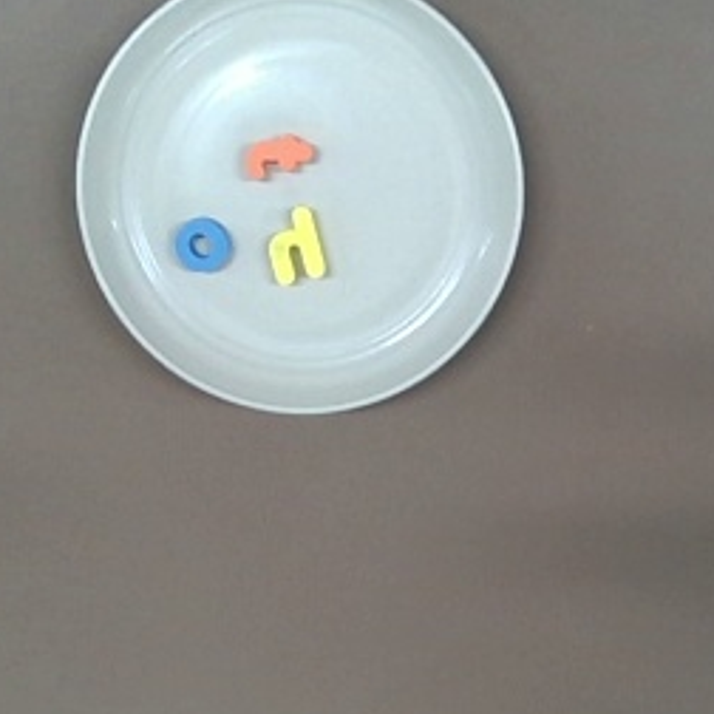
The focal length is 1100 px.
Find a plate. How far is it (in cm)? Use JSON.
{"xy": [301, 191], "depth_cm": 50.5}
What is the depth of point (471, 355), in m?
0.528
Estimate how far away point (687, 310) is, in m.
0.520
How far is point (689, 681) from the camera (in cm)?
57.1
